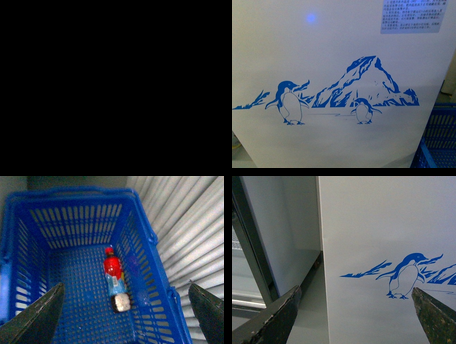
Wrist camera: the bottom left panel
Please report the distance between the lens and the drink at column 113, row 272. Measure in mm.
528 millimetres

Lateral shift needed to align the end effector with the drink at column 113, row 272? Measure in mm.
left by 7 millimetres

